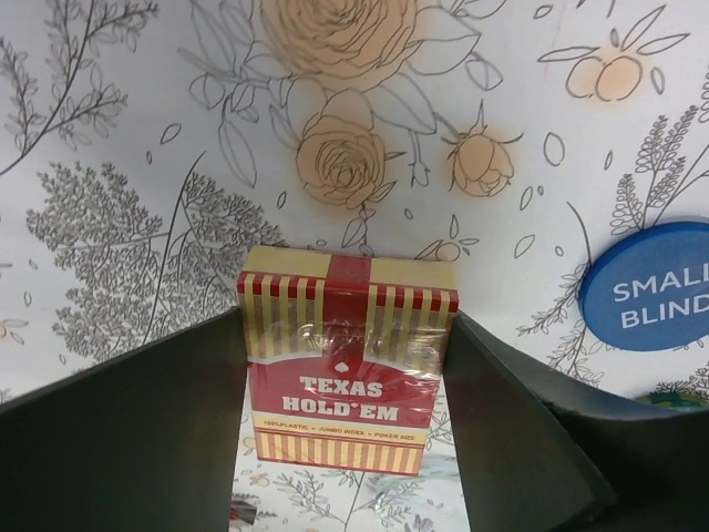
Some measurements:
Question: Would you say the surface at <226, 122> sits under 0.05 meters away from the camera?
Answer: No.

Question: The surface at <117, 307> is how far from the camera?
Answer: About 0.167 meters from the camera.

